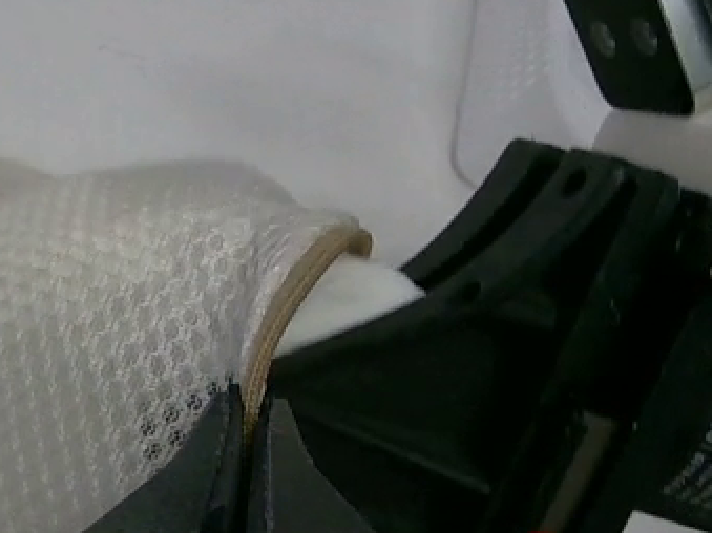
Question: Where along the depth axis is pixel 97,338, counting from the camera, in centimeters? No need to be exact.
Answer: roughly 17 centimeters

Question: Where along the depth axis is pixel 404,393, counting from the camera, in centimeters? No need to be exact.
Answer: roughly 19 centimeters

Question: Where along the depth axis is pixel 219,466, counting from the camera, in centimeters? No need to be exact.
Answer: roughly 10 centimeters

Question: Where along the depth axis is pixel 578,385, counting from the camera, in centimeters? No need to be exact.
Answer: roughly 18 centimeters

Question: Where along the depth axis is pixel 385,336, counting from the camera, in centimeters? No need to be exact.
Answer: roughly 18 centimeters

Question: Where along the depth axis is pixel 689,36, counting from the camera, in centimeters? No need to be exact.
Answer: roughly 19 centimeters

